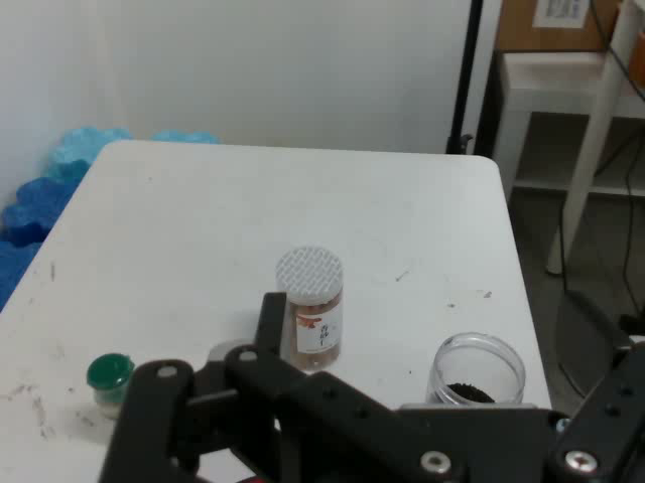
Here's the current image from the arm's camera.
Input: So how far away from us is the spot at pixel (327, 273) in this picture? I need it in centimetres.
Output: 56.7 cm
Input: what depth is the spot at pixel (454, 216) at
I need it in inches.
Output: 31.7 in
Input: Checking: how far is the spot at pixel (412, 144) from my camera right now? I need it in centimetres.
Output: 135.9 cm
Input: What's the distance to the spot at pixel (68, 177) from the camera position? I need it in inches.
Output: 39.3 in
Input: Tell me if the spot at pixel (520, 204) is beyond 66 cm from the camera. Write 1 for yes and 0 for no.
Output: 1
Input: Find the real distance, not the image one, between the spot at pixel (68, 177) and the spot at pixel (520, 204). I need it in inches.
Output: 44.9 in
